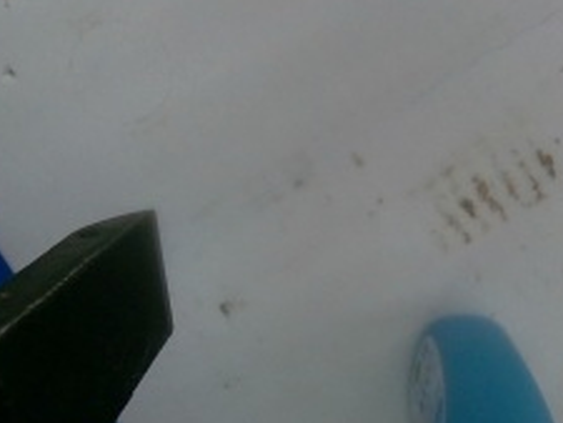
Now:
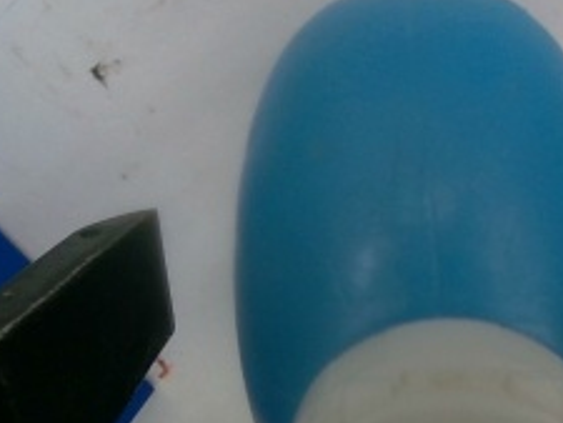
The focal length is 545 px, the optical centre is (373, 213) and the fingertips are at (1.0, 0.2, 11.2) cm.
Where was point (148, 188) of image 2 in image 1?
[244, 397]
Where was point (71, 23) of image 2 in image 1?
[212, 270]
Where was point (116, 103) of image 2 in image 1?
[233, 332]
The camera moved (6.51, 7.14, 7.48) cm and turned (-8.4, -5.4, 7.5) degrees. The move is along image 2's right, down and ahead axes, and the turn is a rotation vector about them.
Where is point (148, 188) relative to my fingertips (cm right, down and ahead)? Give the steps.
Match in image 1: (244, 397)
Lens distortion: small
Corrected for the turn = (244, 397) rotated by (8.4, 5.4, -7.5) degrees = (320, 321)
Parallax in x = 320 - 148 = 172 px
Pixels from centre = 320 - 373 = -53 px
Depth = (focal length * move right - pixels from centre * move ahead) / parallax = (545 * 6.51 - (-53) * 7.48) / 172 = (3547.95 - (-396.44)) / 172 = 3944.39 / 172 = 22.9 cm
Right of the camera = (x - centre x) * depth / focal length = (148 - 373) * 22.9 / 545 = -9.5 cm
Down from the camera = (y - centre y) * depth / focal length = (188 - 213) * 22.9 / 545 = -1.1 cm
Offset = (right, down, depth) - fingertips = (-9.5, -1.1, 22.9) - (1.0, 0.2, 11.2) = (-10.5, -1.3, 11.7) cm
Would the fingertips close on that exact spot? no
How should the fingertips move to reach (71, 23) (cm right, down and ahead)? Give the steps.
Match in image 1: (212, 270)
Lens distortion: small
Corrected for the turn = (212, 270) rotated by (8.4, 5.4, -7.5) degrees = (271, 206)
Parallax in x = 271 - 71 = 200 px
Pixels from centre = 271 - 373 = -102 px
Depth = (focal length * move right - pixels from centre * move ahead) / parallax = (545 * 6.51 - (-102) * 7.48) / 200 = (3547.95 - (-762.96)) / 200 = 4310.91 / 200 = 21.6 cm
Right of the camera = (x - centre x) * depth / focal length = (71 - 373) * 21.6 / 545 = -12.0 cm
Down from the camera = (y - centre y) * depth / focal length = (23 - 213) * 21.6 / 545 = -7.5 cm
Offset = (right, down, depth) - fingertips = (-12.0, -7.5, 21.6) - (1.0, 0.2, 11.2) = (-13.0, -7.7, 10.4) cm
Would the fingertips close on that exact spot? no
